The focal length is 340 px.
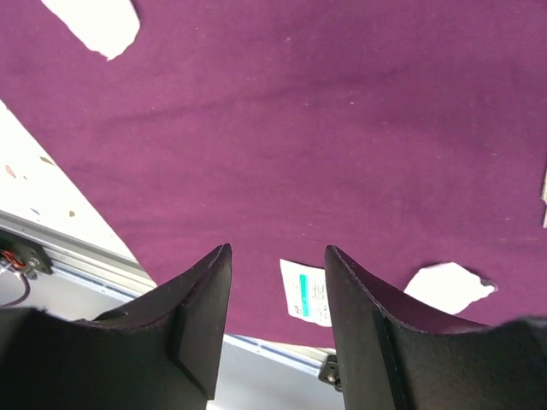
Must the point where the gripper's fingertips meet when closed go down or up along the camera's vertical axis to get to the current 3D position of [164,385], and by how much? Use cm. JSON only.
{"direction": "down", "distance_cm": 1.7}

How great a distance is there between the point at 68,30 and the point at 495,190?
267mm

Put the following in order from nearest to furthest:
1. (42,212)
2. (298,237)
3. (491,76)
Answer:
(491,76) → (298,237) → (42,212)

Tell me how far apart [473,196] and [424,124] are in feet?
0.180

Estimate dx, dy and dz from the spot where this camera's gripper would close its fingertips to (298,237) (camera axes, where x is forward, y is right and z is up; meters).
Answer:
(0.118, 0.016, -0.003)

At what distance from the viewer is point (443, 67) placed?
152mm

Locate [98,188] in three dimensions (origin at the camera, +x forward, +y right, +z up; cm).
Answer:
(30.8, -16.8, 2.0)

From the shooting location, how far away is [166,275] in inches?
15.09

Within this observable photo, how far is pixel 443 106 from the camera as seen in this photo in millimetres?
163

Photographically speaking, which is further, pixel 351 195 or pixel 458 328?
pixel 351 195

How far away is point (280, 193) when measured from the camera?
24.1 cm

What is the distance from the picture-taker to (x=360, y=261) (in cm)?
26.3

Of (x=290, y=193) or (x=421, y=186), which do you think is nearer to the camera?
(x=421, y=186)

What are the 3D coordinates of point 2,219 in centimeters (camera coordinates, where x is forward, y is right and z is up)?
(44.4, -37.2, -1.3)

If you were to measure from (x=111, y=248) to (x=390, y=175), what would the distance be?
0.338m

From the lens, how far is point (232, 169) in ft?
0.785

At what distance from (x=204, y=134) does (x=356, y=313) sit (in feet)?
0.566

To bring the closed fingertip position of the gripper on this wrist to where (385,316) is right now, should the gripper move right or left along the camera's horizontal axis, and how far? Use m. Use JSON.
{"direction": "right", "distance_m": 0.024}

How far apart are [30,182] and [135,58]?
24.2cm

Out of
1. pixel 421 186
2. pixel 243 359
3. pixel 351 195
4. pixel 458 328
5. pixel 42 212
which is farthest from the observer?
pixel 243 359

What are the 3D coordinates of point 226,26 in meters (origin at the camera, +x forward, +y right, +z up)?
(0.171, -0.028, 0.094)

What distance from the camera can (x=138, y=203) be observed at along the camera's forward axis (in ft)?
1.002

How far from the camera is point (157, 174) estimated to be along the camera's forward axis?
269mm

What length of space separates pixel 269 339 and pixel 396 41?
1.179ft

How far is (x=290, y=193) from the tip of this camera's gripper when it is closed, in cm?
9.4

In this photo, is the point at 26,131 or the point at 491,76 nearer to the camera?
the point at 491,76

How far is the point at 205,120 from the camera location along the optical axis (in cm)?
21.6
